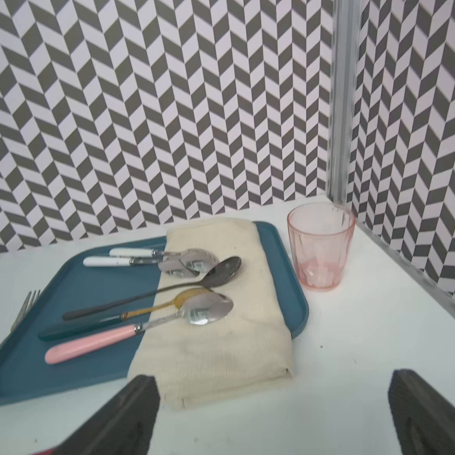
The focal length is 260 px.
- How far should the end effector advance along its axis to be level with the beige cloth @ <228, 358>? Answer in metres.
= 0.095
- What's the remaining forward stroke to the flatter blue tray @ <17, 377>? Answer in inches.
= 3.9
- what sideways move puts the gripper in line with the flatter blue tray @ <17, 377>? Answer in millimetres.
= left: 228
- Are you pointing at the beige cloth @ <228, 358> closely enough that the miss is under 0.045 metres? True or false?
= False.
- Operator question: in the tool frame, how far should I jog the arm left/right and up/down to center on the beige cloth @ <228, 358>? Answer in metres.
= left: 0.025, down: 0.108
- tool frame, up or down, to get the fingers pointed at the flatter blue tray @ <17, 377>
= down
